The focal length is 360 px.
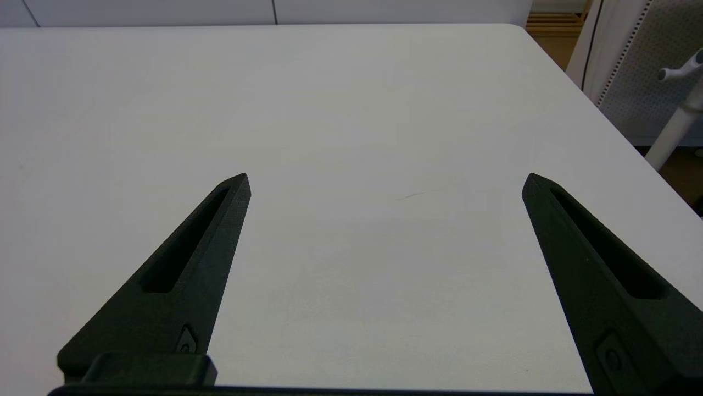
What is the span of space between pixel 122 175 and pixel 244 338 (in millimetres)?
230

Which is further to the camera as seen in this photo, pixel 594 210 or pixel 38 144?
pixel 38 144

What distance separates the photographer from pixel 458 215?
0.324 m

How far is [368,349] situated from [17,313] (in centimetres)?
26.6

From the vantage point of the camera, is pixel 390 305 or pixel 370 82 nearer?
pixel 390 305

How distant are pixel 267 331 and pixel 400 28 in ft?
1.745

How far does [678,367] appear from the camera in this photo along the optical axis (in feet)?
0.224

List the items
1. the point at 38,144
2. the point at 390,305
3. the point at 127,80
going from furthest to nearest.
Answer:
the point at 127,80 > the point at 38,144 > the point at 390,305

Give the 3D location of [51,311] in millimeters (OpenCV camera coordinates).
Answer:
(-229, 84, 268)

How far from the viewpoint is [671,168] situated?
1330mm

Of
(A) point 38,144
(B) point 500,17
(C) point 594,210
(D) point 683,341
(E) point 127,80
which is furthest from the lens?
(B) point 500,17

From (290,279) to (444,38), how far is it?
47.3 cm

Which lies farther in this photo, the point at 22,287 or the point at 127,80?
the point at 127,80

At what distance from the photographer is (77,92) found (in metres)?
0.474

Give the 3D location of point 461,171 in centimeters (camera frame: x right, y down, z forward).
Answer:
(11.1, -2.9, 36.2)

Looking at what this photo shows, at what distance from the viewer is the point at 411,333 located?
25.5cm

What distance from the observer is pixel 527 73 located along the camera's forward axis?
1.621 ft

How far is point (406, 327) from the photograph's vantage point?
0.257 m

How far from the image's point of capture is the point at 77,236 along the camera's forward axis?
0.312m

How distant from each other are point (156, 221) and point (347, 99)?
0.262 metres

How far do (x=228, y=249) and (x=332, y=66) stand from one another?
17.72 inches

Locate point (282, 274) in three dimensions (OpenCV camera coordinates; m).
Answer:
(-0.057, 0.060, 0.287)

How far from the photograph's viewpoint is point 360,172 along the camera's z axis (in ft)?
1.189
